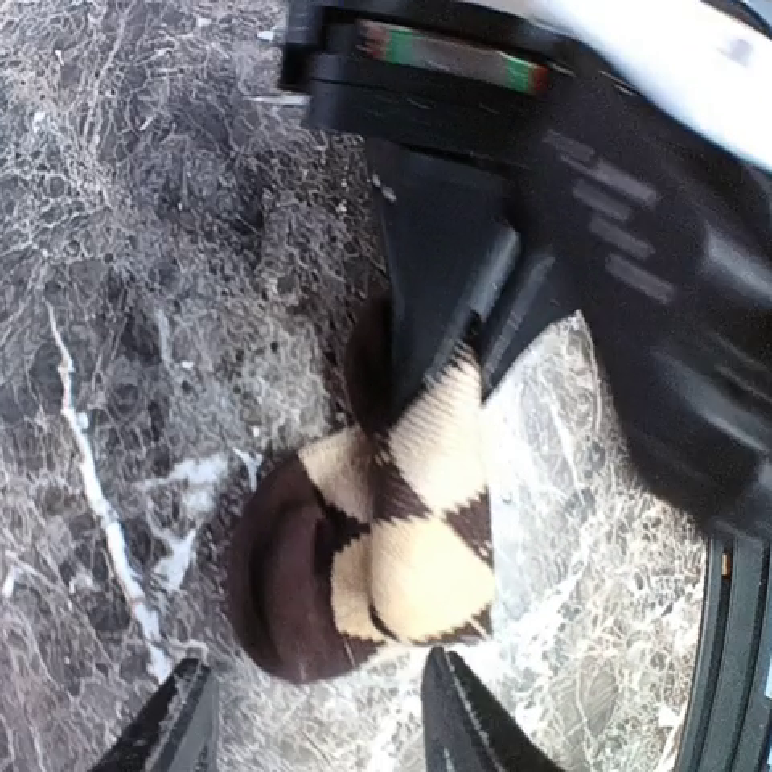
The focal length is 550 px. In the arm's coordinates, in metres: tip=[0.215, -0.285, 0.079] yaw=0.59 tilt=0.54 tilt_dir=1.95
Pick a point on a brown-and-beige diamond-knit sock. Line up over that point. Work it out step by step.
Brown-and-beige diamond-knit sock: pixel (348, 523)
Going straight down, the gripper lands at: (297, 605)
Gap right in the picture ≈ 0.016 m
Gap up in the picture ≈ 0.022 m
Picture right, in the arm's axes = (cos(yaw), sin(yaw)) = (cos(0.59), sin(0.59)) = (0.831, 0.556)
Picture up, in the arm's axes = (-sin(yaw), cos(yaw)) = (-0.556, 0.831)
Move = gap right * picture right + gap up * picture up = 0.016 * (0.831, 0.556) + 0.022 * (-0.556, 0.831) = (0.001, 0.027) m
New position = tip + move = (0.215, -0.285) + (0.001, 0.027) = (0.216, -0.258) m
Length of the move = sqrt(0.001^2 + 0.027^2) = 0.027 m
Lined up already (within 0.02 m)? 0.027 >= 0.02, so no
